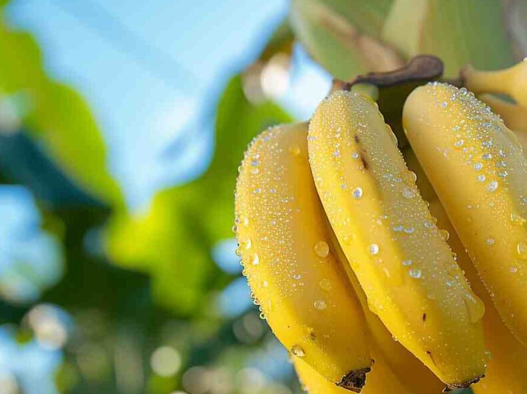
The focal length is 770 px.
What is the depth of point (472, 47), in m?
0.399
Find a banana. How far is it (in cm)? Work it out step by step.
Position in the image: (394, 239)
Opposite edges: (324, 101), (467, 385)
Size in the image = sqrt((467 - 324)^2 + (385 - 101)^2) = 318 px
True size: about 12.5 cm
Depth = focal length * true size / size in the image = 770 * 12.5 / 318 = 30.3 cm
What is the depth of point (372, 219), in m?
0.304
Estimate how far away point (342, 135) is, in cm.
32.4
